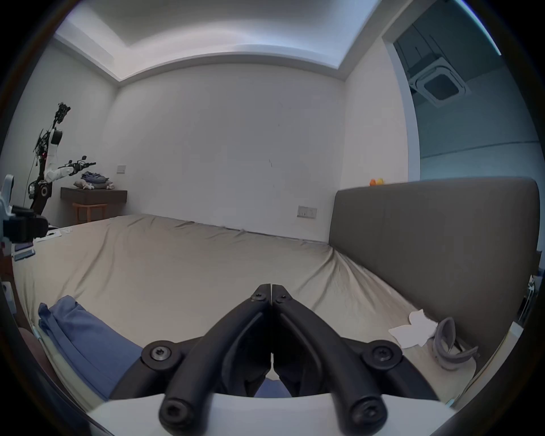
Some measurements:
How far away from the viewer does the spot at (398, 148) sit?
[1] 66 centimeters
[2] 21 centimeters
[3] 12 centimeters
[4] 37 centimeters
1
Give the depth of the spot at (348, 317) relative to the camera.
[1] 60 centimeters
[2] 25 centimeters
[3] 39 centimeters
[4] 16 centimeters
3
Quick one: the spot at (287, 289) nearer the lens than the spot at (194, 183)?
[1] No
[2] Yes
2
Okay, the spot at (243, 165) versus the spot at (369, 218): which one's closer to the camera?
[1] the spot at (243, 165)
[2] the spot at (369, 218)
2
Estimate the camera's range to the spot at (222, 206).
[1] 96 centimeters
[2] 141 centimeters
2
